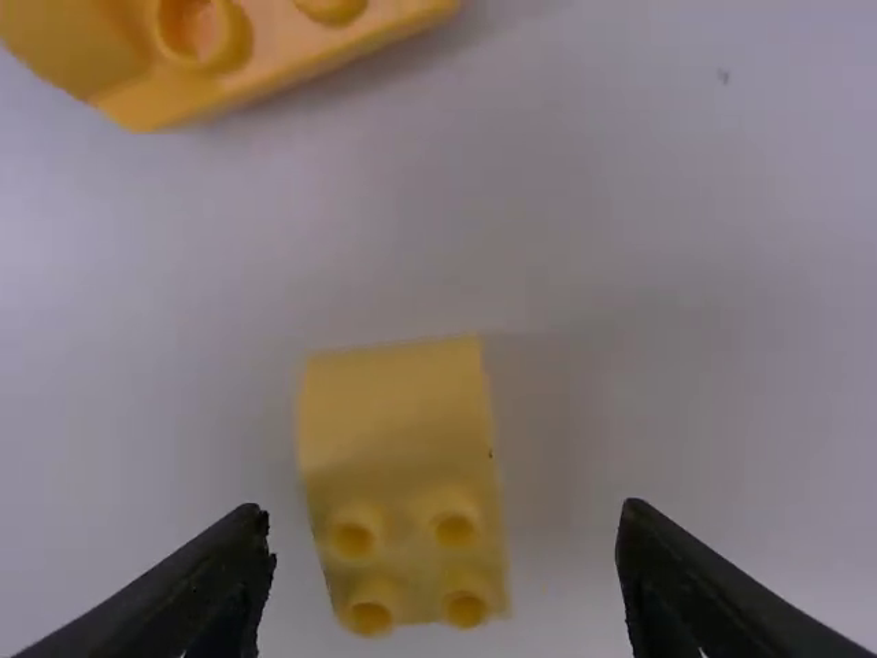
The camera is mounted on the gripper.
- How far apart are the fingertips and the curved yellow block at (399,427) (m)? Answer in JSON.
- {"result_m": 0.027}
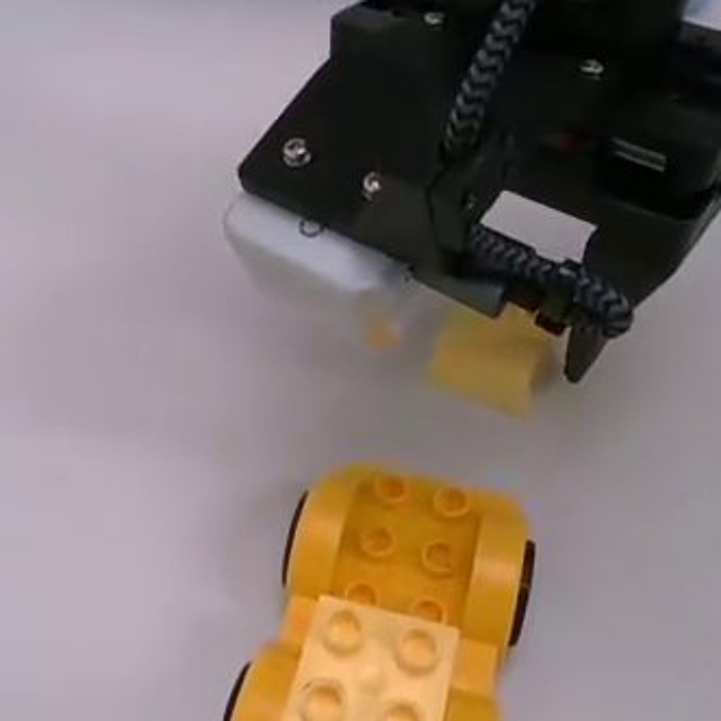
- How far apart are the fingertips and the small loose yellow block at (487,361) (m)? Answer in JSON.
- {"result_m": 0.175}
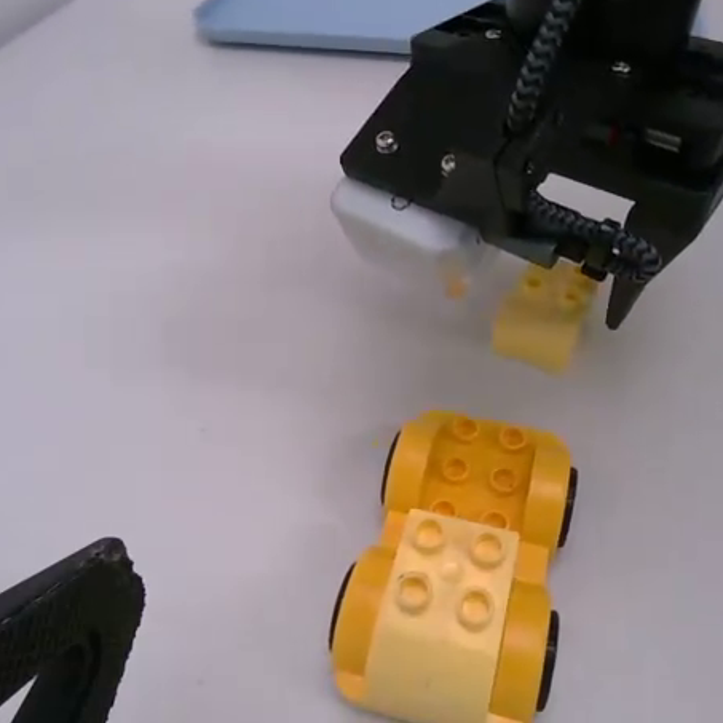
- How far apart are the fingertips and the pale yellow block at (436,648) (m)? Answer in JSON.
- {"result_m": 0.070}
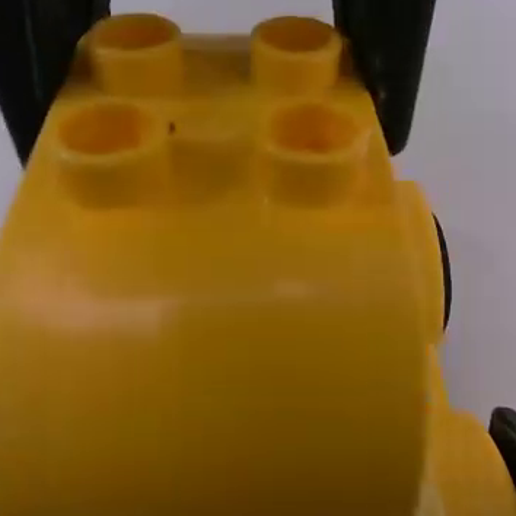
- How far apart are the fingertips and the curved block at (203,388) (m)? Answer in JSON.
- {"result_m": 0.057}
